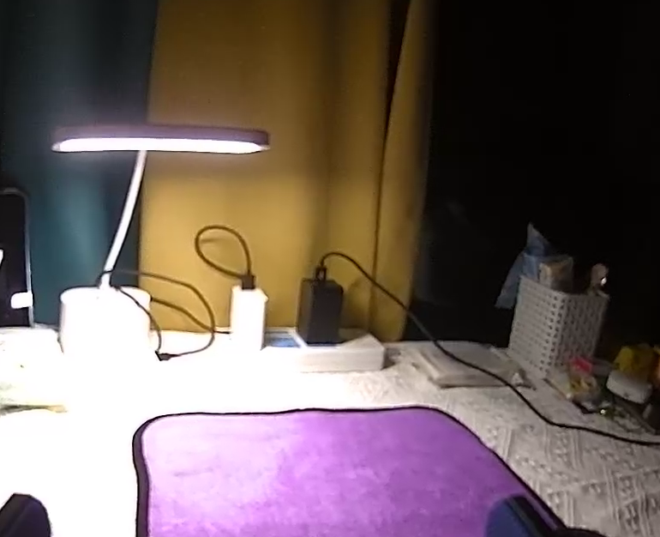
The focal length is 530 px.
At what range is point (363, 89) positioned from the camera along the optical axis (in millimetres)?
555

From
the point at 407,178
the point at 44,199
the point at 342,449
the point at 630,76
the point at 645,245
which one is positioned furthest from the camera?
the point at 645,245

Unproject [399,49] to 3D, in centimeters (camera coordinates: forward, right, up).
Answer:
(55.3, 8.2, 24.7)

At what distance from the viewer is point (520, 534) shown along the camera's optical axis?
0.087 metres

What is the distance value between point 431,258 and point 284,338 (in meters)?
0.225

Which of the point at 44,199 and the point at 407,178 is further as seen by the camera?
the point at 407,178

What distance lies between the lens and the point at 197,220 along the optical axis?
567 millimetres

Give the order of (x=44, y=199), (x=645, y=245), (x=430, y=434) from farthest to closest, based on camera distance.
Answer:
(x=645, y=245), (x=44, y=199), (x=430, y=434)

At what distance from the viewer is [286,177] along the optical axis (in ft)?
1.878

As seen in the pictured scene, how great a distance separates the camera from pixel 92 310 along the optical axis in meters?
0.473

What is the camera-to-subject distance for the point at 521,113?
66.4 centimetres

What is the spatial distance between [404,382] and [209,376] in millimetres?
215

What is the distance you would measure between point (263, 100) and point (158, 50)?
125 millimetres

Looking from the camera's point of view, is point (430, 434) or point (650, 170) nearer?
point (430, 434)

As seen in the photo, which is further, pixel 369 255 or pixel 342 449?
pixel 369 255

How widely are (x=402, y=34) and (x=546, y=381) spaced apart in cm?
44.4

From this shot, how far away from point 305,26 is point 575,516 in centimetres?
52.1

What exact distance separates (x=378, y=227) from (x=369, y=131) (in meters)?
0.114

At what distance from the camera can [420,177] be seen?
1.994ft

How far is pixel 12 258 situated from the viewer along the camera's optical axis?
47.6 cm

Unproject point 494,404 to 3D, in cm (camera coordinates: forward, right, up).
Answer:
(53.8, 18.1, -14.1)

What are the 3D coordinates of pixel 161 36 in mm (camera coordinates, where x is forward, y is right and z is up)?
(496, -166, 250)

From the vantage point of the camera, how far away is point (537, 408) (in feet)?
1.768
